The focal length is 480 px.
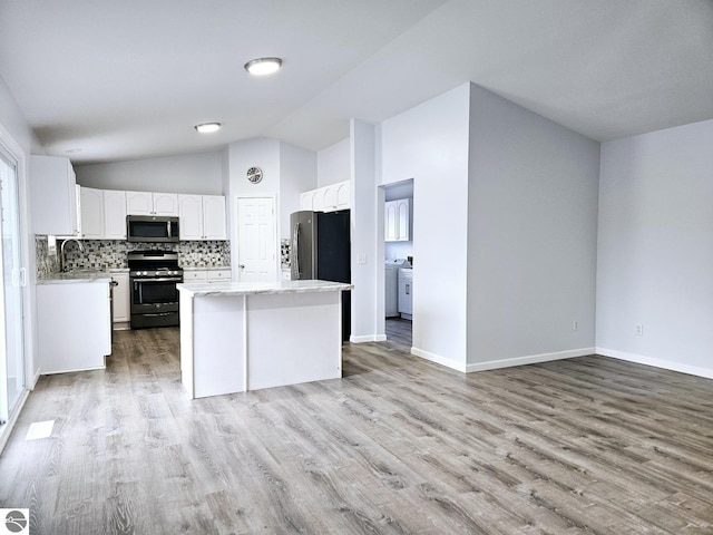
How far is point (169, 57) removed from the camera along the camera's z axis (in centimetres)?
334

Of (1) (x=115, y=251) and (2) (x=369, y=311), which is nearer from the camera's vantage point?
(2) (x=369, y=311)

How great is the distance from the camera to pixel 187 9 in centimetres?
263

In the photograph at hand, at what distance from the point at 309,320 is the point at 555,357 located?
9.17ft

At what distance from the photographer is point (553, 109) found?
16.0 ft

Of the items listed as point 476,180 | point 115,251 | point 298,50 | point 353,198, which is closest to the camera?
point 298,50

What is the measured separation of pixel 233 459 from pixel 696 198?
15.6 feet

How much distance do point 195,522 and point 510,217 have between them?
395 centimetres

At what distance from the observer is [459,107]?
471cm

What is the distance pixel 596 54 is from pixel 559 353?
3.07 meters

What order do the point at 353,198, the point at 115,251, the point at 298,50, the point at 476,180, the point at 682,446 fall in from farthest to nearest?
the point at 115,251
the point at 353,198
the point at 476,180
the point at 298,50
the point at 682,446

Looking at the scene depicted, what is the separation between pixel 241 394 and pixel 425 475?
6.53ft

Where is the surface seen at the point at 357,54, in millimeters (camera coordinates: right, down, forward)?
(5, -1779, 4039)

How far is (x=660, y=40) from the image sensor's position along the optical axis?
3.43m

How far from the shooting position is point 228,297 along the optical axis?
4.05 m

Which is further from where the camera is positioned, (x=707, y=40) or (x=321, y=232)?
(x=321, y=232)

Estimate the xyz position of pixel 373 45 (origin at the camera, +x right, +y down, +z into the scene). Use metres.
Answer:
(0.14, -1.78, 3.88)

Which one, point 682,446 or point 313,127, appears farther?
point 313,127

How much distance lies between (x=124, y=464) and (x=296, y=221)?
4.44m

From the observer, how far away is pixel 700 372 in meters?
4.64

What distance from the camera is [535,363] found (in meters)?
5.11

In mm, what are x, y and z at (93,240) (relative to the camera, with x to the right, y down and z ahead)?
(-4086, -423, 7512)

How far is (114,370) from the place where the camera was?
489 centimetres
